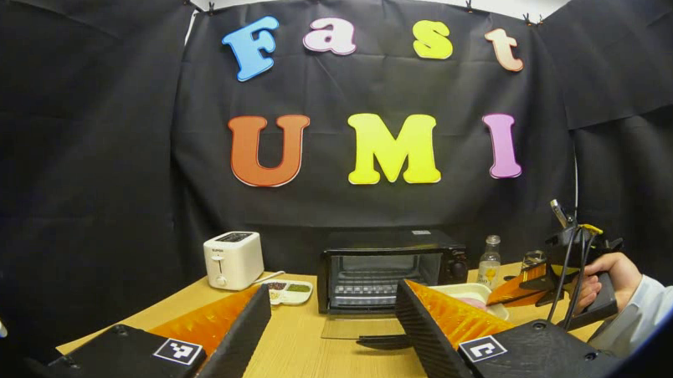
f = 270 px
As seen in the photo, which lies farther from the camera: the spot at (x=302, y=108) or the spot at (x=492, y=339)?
spot at (x=302, y=108)
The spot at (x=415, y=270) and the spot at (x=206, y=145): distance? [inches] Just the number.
34.4
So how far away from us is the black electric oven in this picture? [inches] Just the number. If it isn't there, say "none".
29.6
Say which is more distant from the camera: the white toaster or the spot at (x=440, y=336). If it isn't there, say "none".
white toaster
